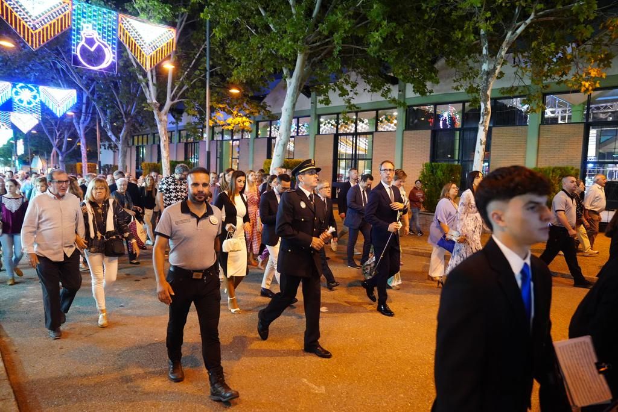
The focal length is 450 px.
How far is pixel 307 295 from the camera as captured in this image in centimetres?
493

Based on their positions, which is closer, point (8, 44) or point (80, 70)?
point (8, 44)

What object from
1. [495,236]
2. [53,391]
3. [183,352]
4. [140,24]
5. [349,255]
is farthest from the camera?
[140,24]

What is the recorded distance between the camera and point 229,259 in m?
6.20

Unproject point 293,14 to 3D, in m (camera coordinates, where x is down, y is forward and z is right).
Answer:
(-6.19, 14.52, -0.52)

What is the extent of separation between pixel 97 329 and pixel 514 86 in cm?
1670

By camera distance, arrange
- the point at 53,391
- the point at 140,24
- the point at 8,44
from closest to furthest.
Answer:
the point at 53,391 → the point at 140,24 → the point at 8,44

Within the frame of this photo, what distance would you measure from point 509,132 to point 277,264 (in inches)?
615

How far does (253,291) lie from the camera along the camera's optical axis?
7.53 metres

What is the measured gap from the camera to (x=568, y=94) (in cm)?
1655

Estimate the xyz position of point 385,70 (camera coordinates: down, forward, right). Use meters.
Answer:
(-6.61, 21.94, 3.73)

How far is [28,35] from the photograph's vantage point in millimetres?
9891

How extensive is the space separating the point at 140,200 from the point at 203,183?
25.7 feet

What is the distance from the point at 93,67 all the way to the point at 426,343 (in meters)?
10.2

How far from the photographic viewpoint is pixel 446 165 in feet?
54.6

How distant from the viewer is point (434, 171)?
661 inches

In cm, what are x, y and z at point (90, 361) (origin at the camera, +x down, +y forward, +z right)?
(161, 462, -225)

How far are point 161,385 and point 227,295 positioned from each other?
3086 millimetres

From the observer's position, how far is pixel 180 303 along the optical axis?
13.2ft

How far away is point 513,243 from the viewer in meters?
1.93

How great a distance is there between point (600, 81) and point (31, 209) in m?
17.3

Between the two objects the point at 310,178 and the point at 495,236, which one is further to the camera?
the point at 310,178
